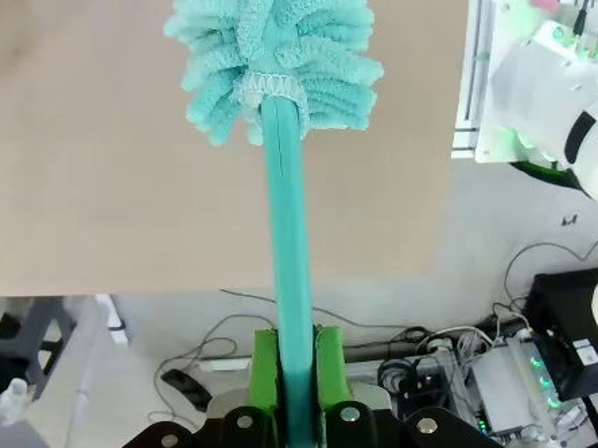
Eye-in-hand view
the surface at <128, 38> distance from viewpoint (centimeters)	40.4
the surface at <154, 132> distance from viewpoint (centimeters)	46.3
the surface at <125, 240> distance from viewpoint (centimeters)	53.8
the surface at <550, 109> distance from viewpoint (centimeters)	48.8
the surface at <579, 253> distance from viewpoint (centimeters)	184.8
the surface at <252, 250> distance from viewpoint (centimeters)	56.1
